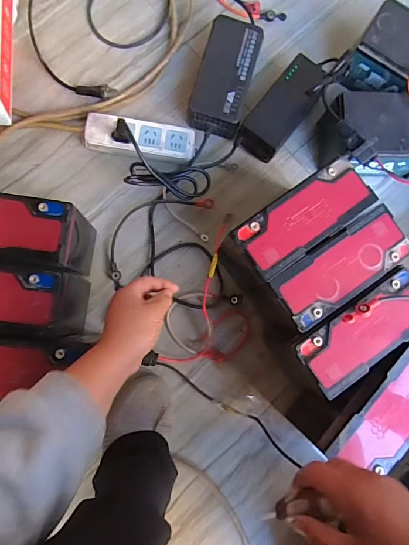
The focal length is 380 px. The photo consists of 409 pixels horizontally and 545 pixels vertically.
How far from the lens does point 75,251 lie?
1.848 feet

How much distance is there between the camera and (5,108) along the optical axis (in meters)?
0.507

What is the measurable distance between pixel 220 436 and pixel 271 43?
66.2 cm

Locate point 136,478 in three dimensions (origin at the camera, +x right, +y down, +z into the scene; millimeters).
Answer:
(-89, 269, 491)

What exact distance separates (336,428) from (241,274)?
25.4 centimetres

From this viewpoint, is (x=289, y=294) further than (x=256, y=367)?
No

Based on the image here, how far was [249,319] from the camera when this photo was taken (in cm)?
60.1

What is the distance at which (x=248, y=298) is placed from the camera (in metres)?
0.596

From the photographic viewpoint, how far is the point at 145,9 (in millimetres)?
641

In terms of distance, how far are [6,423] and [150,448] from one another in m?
0.265

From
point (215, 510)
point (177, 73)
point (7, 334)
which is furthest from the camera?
point (177, 73)

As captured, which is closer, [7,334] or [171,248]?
[7,334]

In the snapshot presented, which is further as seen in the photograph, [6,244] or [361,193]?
[361,193]

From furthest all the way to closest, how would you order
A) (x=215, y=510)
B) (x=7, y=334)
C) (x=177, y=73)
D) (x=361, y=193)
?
(x=177, y=73)
(x=215, y=510)
(x=361, y=193)
(x=7, y=334)

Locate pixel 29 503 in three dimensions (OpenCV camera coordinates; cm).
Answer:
(-12.3, 16.1, 26.3)

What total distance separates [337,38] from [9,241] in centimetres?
65.0

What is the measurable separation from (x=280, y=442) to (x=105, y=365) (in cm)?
35.7

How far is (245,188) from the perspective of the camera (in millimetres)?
625

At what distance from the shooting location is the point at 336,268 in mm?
450

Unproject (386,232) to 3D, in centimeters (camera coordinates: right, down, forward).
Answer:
(22.3, -4.8, 46.0)

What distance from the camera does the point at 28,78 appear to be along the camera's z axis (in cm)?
60.5

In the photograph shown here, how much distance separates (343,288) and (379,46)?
1.307 ft

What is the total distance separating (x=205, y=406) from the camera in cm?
57.8
